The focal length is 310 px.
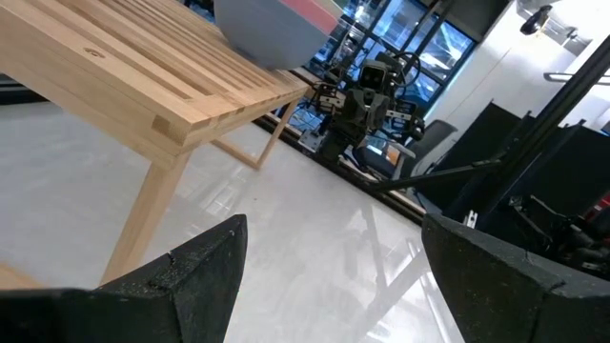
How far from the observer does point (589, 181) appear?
2215 millimetres

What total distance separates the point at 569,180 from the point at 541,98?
1.788 meters

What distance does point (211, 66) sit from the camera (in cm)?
24.9

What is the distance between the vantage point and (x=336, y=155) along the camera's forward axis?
0.777 meters

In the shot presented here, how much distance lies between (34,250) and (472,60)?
4.695m

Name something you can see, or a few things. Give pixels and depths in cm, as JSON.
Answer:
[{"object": "slate blue bowl", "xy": [268, 30], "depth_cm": 34.4}]

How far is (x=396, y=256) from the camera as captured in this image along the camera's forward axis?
568 millimetres

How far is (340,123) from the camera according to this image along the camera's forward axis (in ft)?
2.384

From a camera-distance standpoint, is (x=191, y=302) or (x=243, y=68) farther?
(x=243, y=68)

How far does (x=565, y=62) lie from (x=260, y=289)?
466.7 centimetres

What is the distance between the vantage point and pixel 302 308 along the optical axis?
0.326 meters

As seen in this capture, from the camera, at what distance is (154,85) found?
15.0cm

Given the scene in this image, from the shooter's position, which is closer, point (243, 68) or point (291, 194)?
point (243, 68)

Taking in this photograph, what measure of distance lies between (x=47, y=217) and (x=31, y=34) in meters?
0.186

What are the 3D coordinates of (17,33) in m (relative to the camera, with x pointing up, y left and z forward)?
(0.062, 0.128, 0.135)

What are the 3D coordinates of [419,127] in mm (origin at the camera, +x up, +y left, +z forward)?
(91, -216, 594)

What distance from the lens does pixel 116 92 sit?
0.139 meters
